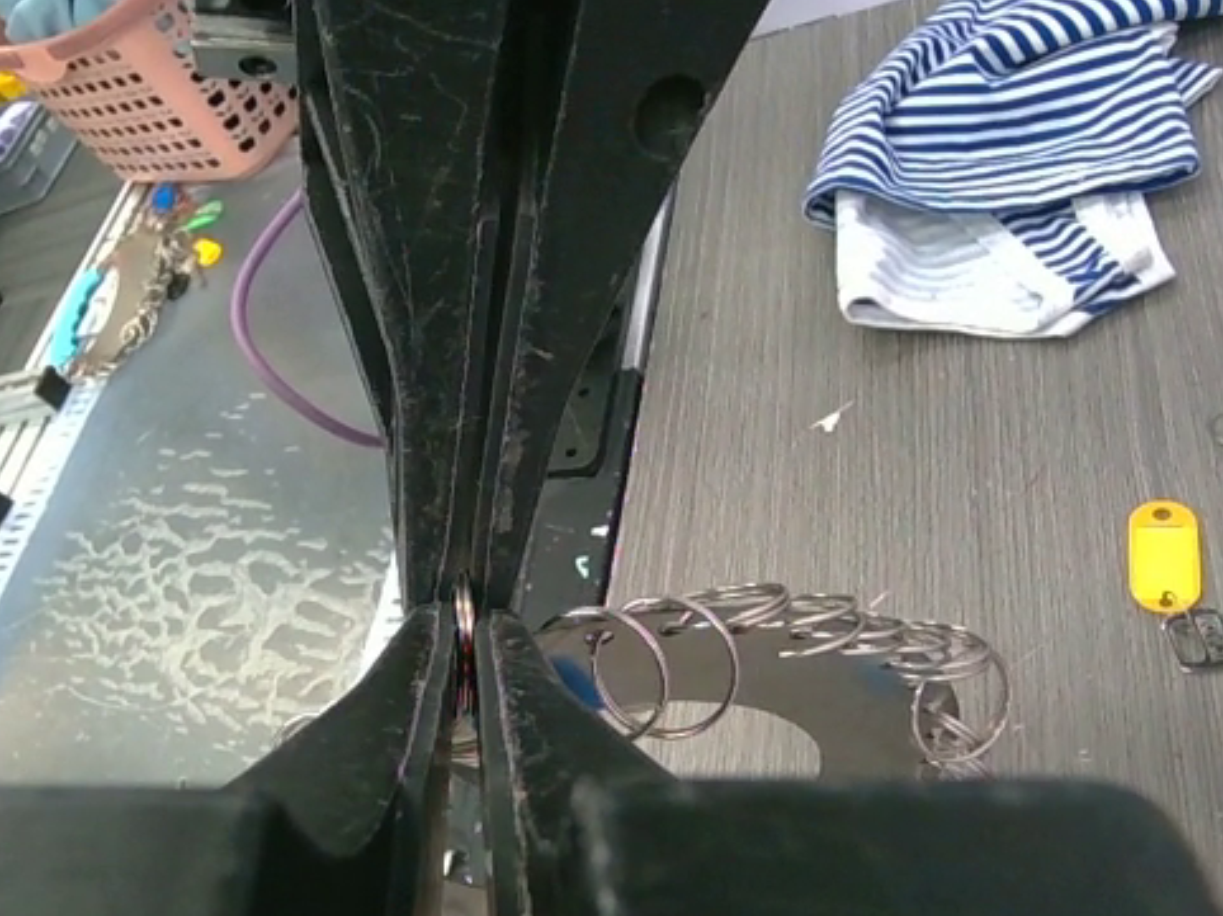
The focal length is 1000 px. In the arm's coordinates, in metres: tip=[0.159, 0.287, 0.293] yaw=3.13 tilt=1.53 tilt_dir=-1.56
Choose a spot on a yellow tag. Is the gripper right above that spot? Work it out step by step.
Yellow tag: at (1165, 546)
Going straight down, the gripper lands at: (464, 627)
Offset right in the image ≈ 0.168 m
Offset up in the image ≈ 0.139 m
Image right, in the arm's axes = (cos(yaw), sin(yaw)) = (cos(3.13), sin(3.13)) = (-1.000, 0.012)
Image up, in the arm's axes = (-sin(yaw), cos(yaw)) = (-0.012, -1.000)
Move = offset right · image right + offset up · image up = 0.168 · (-1.000, 0.012) + 0.139 · (-0.012, -1.000) = (-0.170, -0.137) m
Goal = tip + move = (0.159, 0.287) + (-0.170, -0.137) = (-0.011, 0.150) m
Length of the move = √((-0.170)² + (-0.137)²) = 0.218 m
Lined up (within 0.02 m)? 0.218 ≥ 0.02, so no
